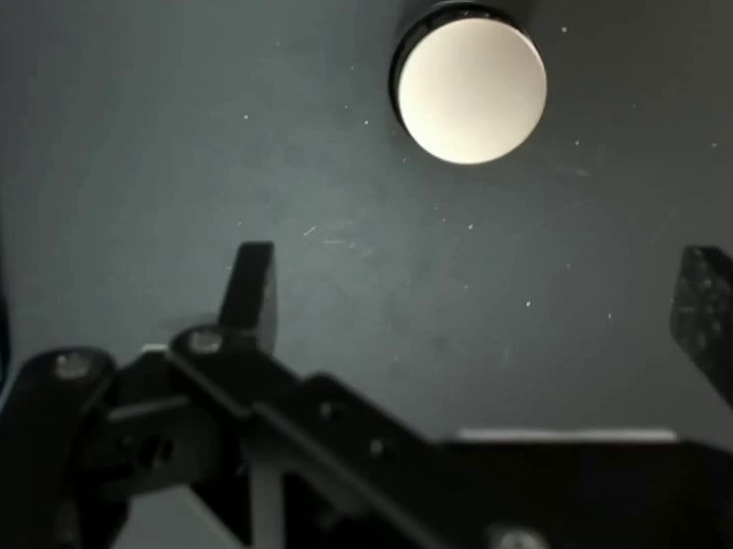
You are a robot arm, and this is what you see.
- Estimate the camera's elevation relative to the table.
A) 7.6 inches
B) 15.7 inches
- B
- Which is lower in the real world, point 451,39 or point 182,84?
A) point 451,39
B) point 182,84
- B
